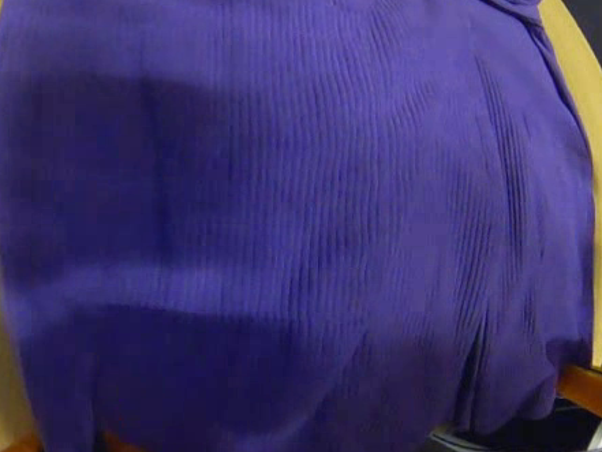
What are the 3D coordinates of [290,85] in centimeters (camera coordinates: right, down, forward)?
(0.0, -5.8, 15.8)

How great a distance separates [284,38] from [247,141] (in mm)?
55

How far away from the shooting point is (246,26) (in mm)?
152

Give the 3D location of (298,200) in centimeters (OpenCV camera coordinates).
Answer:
(-0.1, -1.0, 15.4)

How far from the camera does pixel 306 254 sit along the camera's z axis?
6.02 inches

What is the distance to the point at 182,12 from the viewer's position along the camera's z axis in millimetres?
141

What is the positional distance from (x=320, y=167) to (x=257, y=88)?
38mm

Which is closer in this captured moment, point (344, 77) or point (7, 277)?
point (7, 277)

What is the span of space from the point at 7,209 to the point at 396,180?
5.74 inches

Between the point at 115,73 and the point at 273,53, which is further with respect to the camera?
the point at 273,53

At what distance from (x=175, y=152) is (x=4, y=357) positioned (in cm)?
9.2

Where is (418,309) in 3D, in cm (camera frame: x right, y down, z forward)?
(5.3, 3.6, 18.1)

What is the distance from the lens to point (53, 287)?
110mm

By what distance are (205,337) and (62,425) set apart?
0.183 feet

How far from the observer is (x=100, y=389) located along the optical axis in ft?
0.378

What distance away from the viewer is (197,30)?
0.142 metres

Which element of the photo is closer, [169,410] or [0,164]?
[0,164]

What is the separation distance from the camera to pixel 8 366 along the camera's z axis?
10.4cm

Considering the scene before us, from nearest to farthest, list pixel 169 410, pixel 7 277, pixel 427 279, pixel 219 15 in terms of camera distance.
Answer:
pixel 7 277 → pixel 169 410 → pixel 219 15 → pixel 427 279

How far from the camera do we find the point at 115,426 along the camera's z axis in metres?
0.117

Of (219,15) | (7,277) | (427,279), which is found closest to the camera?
(7,277)

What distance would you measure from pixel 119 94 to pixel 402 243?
0.404 ft

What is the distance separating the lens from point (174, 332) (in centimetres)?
12.8
